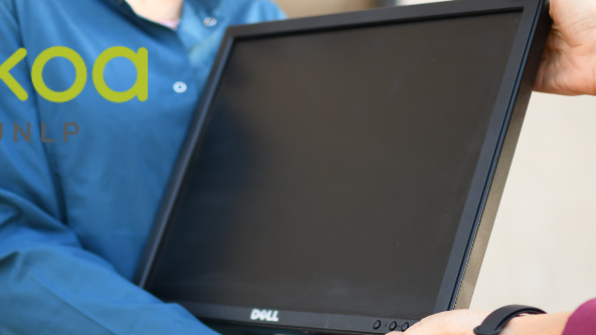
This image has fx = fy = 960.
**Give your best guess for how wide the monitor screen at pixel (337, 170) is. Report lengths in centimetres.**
29

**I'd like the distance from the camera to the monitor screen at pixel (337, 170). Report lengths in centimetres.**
87

